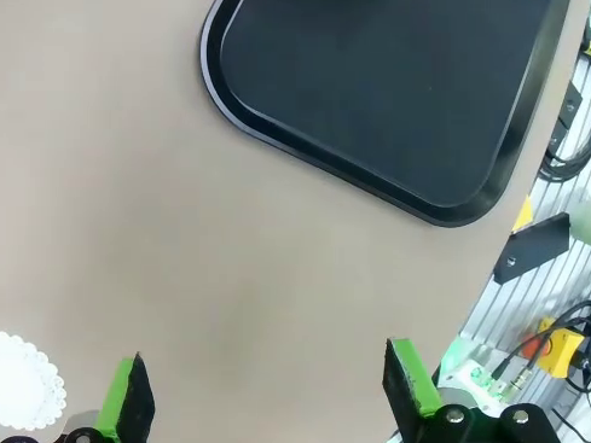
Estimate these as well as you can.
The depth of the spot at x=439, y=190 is 33.1 cm.
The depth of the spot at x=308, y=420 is 35.6 cm.
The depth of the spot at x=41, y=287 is 26.8 cm.
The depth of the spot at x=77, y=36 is 23.6 cm.
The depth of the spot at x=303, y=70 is 28.0 cm.
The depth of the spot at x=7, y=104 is 23.3 cm.
